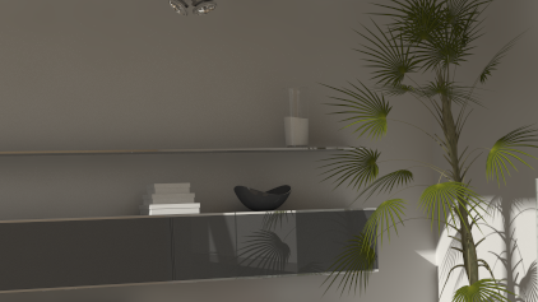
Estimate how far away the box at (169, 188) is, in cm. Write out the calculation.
Endpoints: (152, 188), (190, 188)
Physical size ≈ 17.7 cm
Size in pixels = 190 - 152 = 38 px
Focal length ≈ 1130 px
Depth = focal length · physical size / size in pixels = 1130 · 17.7 / 38 = 526.3 cm
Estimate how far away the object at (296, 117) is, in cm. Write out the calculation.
Endpoints: (294, 87), (297, 147)
Physical size ≈ 29.1 cm
Size in pixels = √((297 - 294)² + (147 - 87)²) = 60 px
Depth = focal length · physical size / size in pixels = 1130 · 29.1 / 60 = 548.0 cm
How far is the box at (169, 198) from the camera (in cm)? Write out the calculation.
Endpoints: (143, 199), (195, 197)
Physical size ≈ 24.0 cm
Size in pixels = √((195 - 143)² + (199 - 197)²) = 52 px
Depth = focal length · physical size / size in pixels = 1130 · 24.0 / 52 = 521.5 cm
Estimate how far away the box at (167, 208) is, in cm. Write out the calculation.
Endpoints: (141, 209), (200, 208)
Physical size ≈ 27.2 cm
Size in pixels = √((200 - 141)² + (209 - 208)²) = 59 px
Depth = focal length · physical size / size in pixels = 1130 · 27.2 / 59 = 520.9 cm
